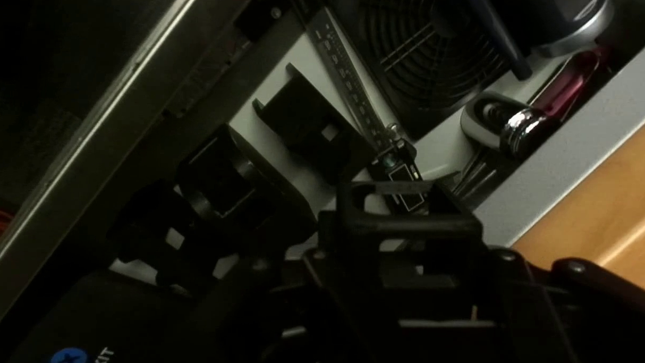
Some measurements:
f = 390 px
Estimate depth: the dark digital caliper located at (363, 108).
roughly 0.269 metres
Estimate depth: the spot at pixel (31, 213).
roughly 0.173 metres
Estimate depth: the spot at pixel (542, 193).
roughly 0.210 metres
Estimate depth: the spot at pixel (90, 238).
roughly 0.258 metres
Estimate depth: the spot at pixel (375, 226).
roughly 0.130 metres
